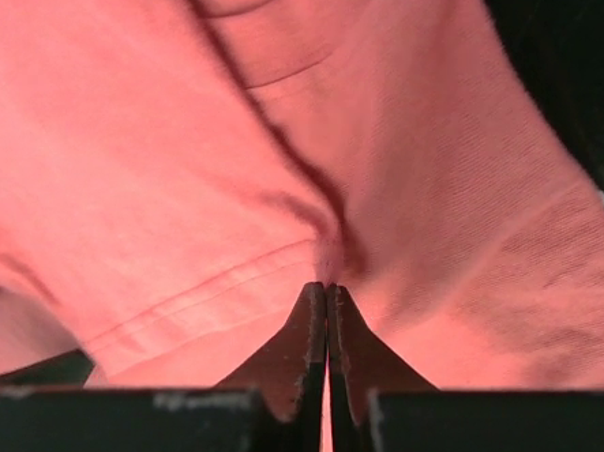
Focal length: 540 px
How much distance lies between the point at (265, 87) and the point at (266, 302), point to point? I need it in millimetres.
80mm
Is the point at (506, 396) further back in the scene than the point at (192, 173)?
No
The point at (327, 353) or the point at (123, 143): which one is farther away from the camera?
The point at (123, 143)
